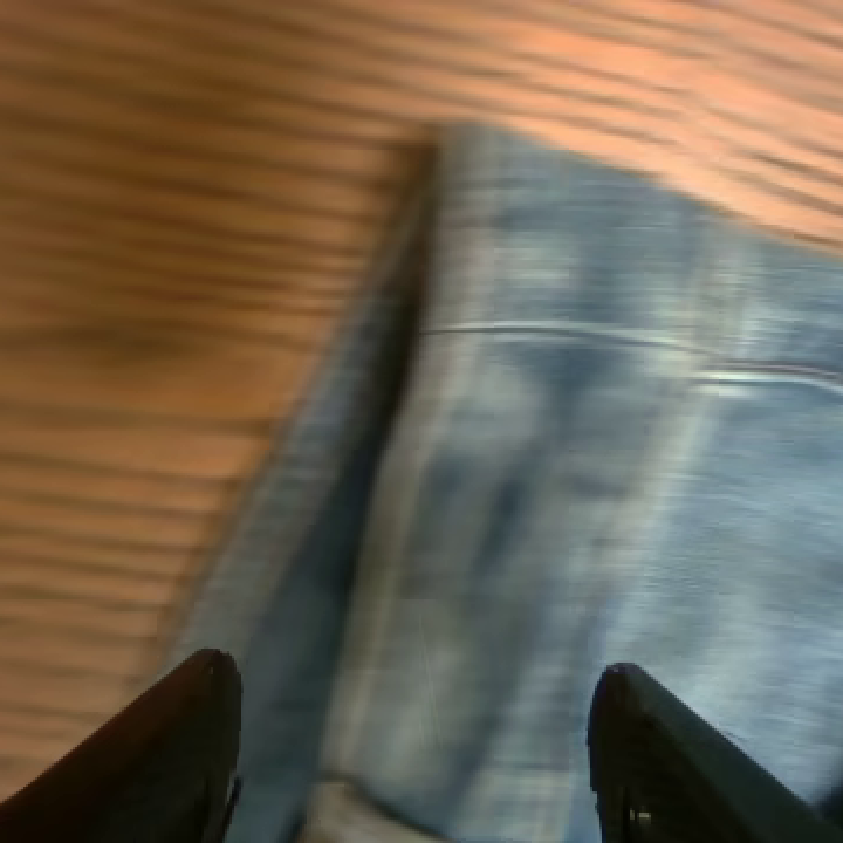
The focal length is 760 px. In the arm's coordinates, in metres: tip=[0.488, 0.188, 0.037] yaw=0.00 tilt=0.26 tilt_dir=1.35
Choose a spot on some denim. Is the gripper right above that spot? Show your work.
Denim: pixel (703, 457)
Going straight down, the gripper lands at: (404, 579)
Gap right in the picture ~ 0.051 m
Gap up in the picture ~ 0.021 m
Picture right, in the arm's axes = (cos(yaw), sin(yaw)) = (cos(0.00), sin(0.00)) = (1.000, 0.000)
Picture up, in the arm's axes = (-sin(yaw), cos(yaw)) = (0.000, 1.000)
Move = gap right * picture right + gap up * picture up = 0.051 * (1.000, 0.000) + 0.021 * (0.000, 1.000) = (0.051, 0.021) m
New position = tip + move = (0.488, 0.188) + (0.051, 0.021) = (0.539, 0.209) m
Distance to move = sqrt(0.051**2 + 0.021**2) = 0.055 m
Lined up (within 0.02 m)? 0.055 >= 0.02, so no
